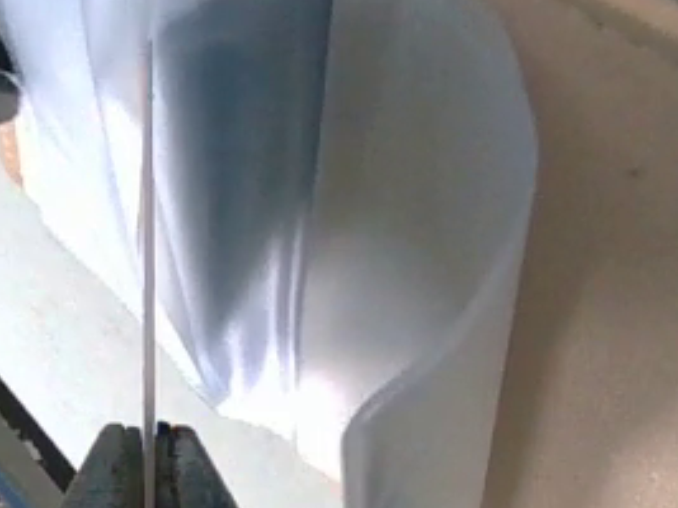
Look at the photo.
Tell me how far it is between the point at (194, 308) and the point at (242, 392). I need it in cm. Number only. 2.0
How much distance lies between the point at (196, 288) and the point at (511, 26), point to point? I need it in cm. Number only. 6.5
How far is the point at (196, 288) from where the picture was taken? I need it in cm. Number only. 15.1
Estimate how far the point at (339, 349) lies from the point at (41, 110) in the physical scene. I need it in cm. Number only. 5.9
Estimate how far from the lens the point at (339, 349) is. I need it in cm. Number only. 15.1
